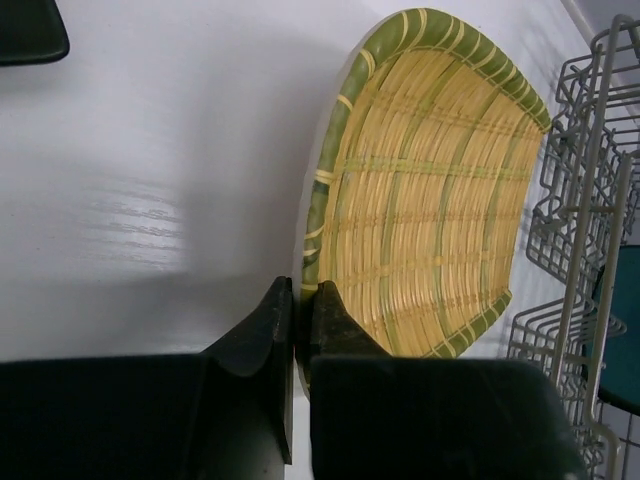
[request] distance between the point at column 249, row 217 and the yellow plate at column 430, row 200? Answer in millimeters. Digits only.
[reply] 102
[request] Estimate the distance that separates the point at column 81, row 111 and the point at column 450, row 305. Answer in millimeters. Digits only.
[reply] 191
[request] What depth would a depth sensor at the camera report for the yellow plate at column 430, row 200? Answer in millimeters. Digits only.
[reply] 211
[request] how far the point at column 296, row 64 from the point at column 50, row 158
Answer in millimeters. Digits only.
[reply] 103
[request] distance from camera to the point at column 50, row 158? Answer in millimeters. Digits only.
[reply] 115
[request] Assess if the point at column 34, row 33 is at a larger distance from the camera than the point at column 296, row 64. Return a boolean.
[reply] False
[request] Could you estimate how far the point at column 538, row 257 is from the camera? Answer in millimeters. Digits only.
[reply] 354
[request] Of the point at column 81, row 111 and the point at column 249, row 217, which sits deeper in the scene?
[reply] point at column 249, row 217
